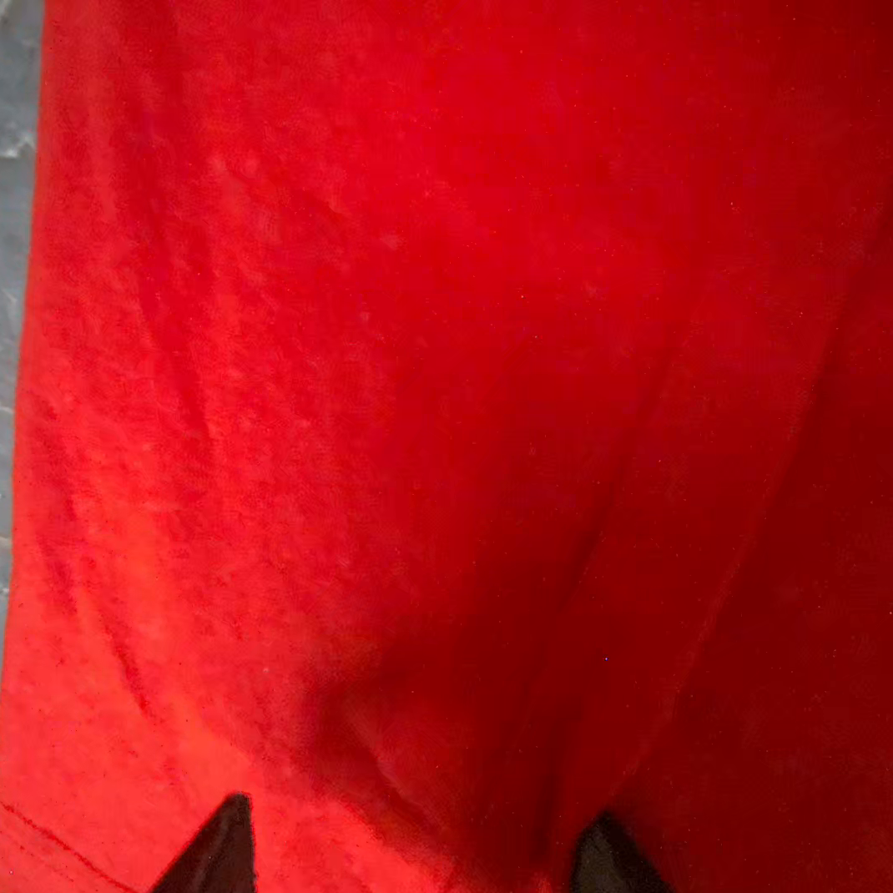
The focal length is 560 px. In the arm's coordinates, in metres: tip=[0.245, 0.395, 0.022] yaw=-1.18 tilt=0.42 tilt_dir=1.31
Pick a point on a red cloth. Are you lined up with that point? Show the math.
Red cloth: at (629, 419)
Spot straight below the gripper: (423, 795)
Gap right in the picture ≈ 0.030 m
Gap up in the picture ≈ 0.063 m
Picture right, in the arm's axes = (cos(yaw), sin(yaw)) = (cos(-1.18), sin(-1.18)) = (0.381, -0.925)
Picture up, in the arm's axes = (-sin(yaw), cos(yaw)) = (0.925, 0.381)
Move = gap right * picture right + gap up * picture up = 0.030 * (0.381, -0.925) + 0.063 * (0.925, 0.381) = (0.070, -0.004) m
Target = tip + move = (0.245, 0.395) + (0.070, -0.004) = (0.315, 0.391) m
Length of the move = sqrt(0.070^2 + (-0.004)^2) = 0.070 m
Lined up (within 0.02 m)? 0.070 >= 0.02, so no
